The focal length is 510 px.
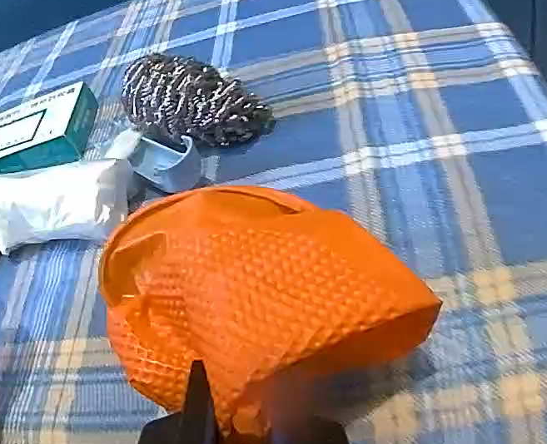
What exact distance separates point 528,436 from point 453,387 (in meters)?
0.027

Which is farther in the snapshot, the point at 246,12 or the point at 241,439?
the point at 246,12

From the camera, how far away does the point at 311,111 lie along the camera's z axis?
235 millimetres

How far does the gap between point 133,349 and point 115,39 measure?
302 mm

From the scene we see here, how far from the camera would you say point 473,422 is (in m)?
0.127

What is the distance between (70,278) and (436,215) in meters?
0.150

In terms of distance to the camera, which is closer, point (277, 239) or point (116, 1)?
point (277, 239)

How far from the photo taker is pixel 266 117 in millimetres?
230

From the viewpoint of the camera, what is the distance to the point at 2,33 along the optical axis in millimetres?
500

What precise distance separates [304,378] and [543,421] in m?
0.076

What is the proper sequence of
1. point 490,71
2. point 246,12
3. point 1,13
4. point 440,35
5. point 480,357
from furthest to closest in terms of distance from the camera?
point 1,13, point 246,12, point 440,35, point 490,71, point 480,357

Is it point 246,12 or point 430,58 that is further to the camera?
point 246,12

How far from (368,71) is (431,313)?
16.5cm

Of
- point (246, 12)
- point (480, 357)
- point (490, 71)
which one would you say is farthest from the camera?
point (246, 12)

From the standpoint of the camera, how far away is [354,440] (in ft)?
0.438

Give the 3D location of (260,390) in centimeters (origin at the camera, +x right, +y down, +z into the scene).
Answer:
(-0.2, 3.3, 9.7)

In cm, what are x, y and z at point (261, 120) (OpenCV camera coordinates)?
(-0.5, -4.6, 22.9)

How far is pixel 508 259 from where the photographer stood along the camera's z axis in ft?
0.518

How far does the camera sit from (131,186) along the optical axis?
0.714 ft

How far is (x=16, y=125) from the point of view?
27.2 cm

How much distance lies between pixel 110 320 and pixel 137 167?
0.356 feet

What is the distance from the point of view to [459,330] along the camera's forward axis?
5.79 inches

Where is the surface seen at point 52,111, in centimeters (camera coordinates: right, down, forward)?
(-12.4, -6.4, 26.6)
